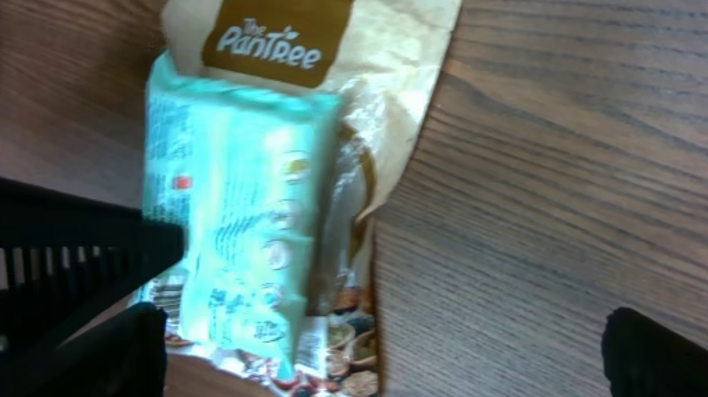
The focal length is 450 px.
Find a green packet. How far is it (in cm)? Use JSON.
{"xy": [240, 138], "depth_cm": 17.0}
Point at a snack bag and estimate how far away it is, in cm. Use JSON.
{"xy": [296, 21], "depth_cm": 20.2}
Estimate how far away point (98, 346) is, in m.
0.074
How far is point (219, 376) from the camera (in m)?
0.282
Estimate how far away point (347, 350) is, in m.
0.226
